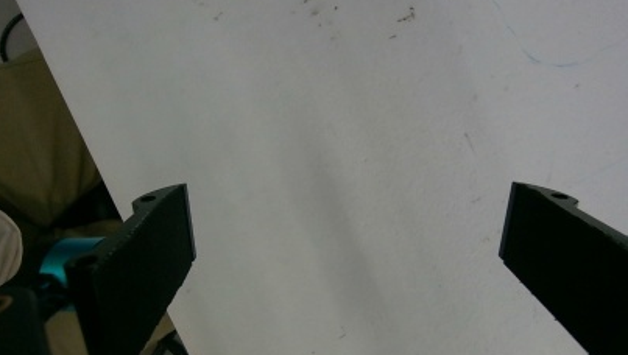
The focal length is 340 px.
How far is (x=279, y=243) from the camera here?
23.1 cm

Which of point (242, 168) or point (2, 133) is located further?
point (2, 133)

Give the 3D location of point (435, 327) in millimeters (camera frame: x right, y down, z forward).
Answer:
(82, 101, 228)

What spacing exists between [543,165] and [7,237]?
0.499 metres

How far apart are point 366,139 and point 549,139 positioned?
0.125 m

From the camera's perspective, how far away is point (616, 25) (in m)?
0.236

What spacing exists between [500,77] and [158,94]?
23.9cm

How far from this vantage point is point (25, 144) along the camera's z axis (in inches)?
14.34

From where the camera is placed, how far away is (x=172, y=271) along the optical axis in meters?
0.085

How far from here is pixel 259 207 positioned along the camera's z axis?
232 mm

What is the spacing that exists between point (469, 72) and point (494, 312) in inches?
6.47

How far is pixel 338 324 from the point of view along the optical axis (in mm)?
229

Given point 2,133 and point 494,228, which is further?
point 2,133

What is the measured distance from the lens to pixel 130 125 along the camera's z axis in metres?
0.234

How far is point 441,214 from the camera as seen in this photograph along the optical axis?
231mm

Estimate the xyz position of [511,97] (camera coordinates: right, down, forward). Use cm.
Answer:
(13.6, -5.5, 23.4)

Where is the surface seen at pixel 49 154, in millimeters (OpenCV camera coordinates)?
(-301, -26, 378)

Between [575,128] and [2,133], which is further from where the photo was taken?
[2,133]

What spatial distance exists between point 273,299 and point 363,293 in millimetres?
61

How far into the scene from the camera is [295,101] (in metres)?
0.234

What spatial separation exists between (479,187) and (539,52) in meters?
0.104
